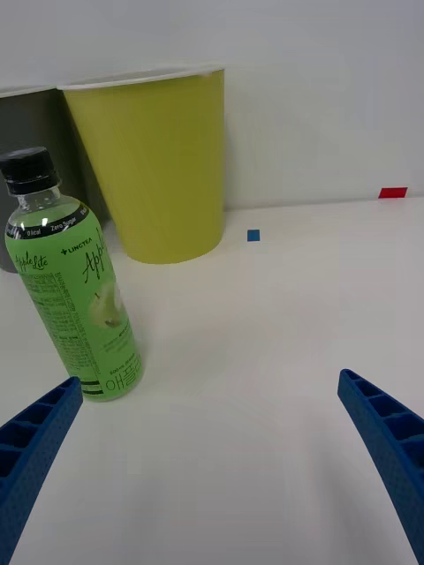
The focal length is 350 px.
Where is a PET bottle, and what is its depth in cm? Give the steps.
Pixel: (71, 290)
Edges: (28, 291), (107, 253)
Span in the image = √((107 − 28)² + (291 − 253)²) = 88 px
Real span ≈ 6.0 cm
Distance = focal length × real span ÷ span in the image = 350 × 6.0 ÷ 88 = 23.9 cm
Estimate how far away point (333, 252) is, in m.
0.47
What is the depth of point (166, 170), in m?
0.41
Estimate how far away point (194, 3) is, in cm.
45.9
